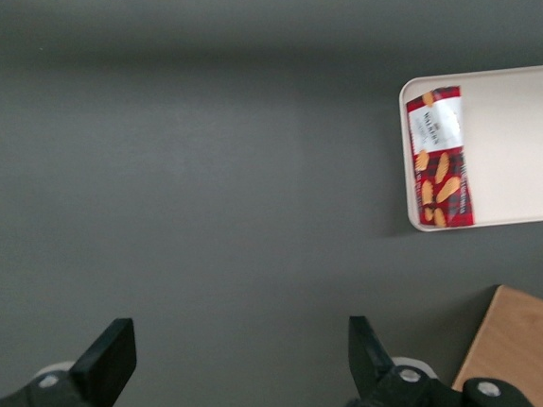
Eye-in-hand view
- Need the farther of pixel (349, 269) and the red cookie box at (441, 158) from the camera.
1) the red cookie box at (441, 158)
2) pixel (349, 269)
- 2) pixel (349, 269)
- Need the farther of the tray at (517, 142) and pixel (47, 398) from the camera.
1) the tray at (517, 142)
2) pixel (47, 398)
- 1) the tray at (517, 142)
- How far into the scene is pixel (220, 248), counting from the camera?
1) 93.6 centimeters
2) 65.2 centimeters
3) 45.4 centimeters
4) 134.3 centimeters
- 2) 65.2 centimeters
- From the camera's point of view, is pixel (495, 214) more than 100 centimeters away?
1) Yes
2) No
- 2) No
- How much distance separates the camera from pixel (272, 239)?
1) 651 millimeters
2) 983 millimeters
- 1) 651 millimeters
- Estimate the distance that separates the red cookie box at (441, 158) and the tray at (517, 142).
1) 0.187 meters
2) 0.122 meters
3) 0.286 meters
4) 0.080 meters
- 1) 0.187 meters
